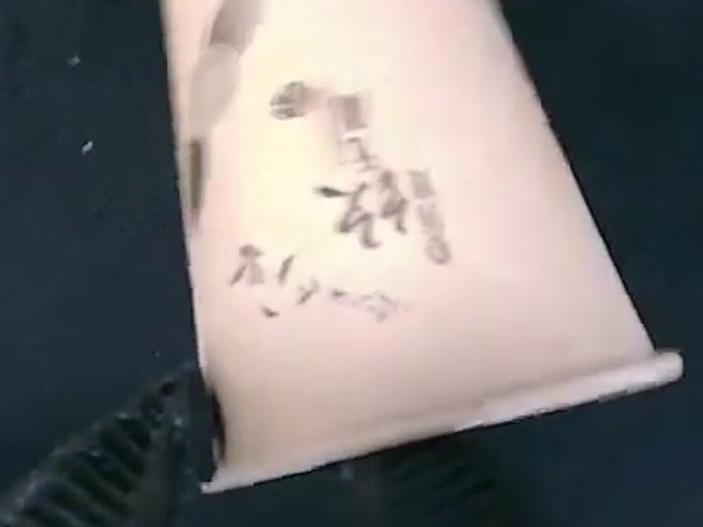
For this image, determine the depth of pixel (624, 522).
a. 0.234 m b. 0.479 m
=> a
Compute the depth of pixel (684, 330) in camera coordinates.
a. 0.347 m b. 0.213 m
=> b
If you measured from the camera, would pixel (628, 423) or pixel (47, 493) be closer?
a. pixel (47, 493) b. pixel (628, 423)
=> a
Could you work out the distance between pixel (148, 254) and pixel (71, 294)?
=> 0.021 m
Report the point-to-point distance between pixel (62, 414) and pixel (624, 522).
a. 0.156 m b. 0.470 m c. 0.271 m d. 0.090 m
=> a
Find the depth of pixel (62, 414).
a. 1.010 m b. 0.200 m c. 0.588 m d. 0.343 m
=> b
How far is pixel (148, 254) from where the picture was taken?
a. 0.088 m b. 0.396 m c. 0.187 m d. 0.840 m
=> c
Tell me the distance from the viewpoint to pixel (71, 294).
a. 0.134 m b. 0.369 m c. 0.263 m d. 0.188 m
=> d
